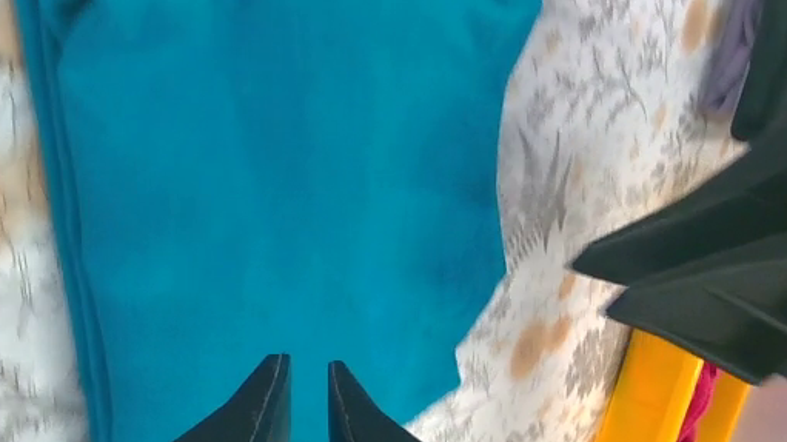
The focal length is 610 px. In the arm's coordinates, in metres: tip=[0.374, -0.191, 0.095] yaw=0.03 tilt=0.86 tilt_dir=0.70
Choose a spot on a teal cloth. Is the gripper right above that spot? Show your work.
Teal cloth: pixel (268, 100)
Where the gripper would land: (174, 300)
Error right in the picture: about 0.040 m
Error up in the picture: about 0.059 m
Picture right, in the arm's axes = (cos(yaw), sin(yaw)) = (cos(0.03), sin(0.03)) = (1.000, 0.030)
Picture up, in the arm's axes = (-sin(yaw), cos(yaw)) = (-0.030, 1.000)
Move = error right * picture right + error up * picture up = 0.040 * (1.000, 0.030) + 0.059 * (-0.030, 1.000) = (0.038, 0.060) m
New position = tip + move = (0.374, -0.191) + (0.038, 0.060) = (0.412, -0.131) m
Length of the move = sqrt(0.038^2 + 0.060^2) = 0.071 m
Lined up (within 0.02 m)? 0.071 >= 0.02, so no
